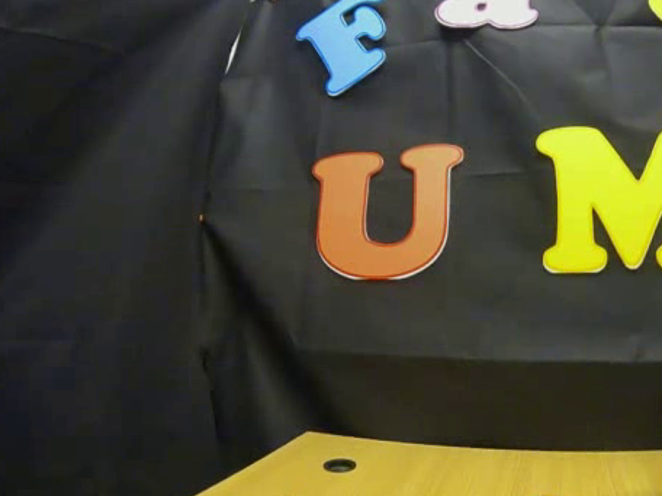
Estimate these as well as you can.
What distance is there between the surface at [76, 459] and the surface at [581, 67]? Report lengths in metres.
1.198 metres.
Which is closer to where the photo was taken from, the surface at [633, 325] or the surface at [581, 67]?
The surface at [633, 325].
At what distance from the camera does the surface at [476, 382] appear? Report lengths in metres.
0.666 metres.
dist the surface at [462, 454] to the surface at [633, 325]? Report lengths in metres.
0.344 metres.
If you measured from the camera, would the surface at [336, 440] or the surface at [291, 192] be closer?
The surface at [336, 440].
